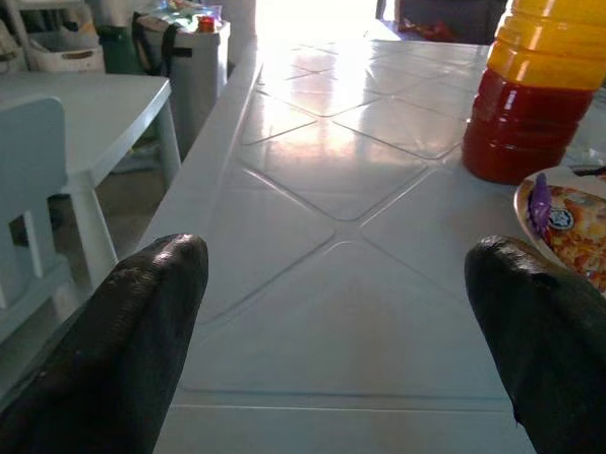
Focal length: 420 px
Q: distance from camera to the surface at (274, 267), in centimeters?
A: Around 18.8 cm.
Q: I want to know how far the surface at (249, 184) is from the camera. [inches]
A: Around 10.0 in.
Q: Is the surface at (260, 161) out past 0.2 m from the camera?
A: Yep.
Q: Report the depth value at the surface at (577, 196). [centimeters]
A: Around 20.2 cm.
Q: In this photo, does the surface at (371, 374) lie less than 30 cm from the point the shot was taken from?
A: Yep.
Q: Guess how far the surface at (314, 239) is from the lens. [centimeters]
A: Around 20.9 cm.
